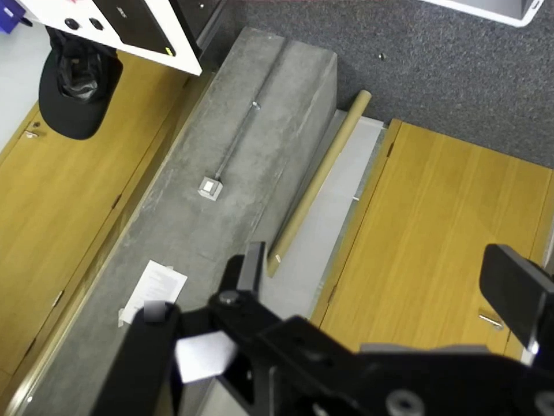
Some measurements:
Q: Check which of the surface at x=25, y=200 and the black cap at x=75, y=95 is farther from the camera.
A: The surface at x=25, y=200.
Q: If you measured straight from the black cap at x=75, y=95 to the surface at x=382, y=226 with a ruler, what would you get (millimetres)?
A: 1815 mm.
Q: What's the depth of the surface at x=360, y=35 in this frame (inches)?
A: 78.9 in.
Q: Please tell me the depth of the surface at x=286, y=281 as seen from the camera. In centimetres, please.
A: 234.9 cm.
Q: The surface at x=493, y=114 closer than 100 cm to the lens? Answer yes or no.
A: No.
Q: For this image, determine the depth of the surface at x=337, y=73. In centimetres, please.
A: 235.9 cm.
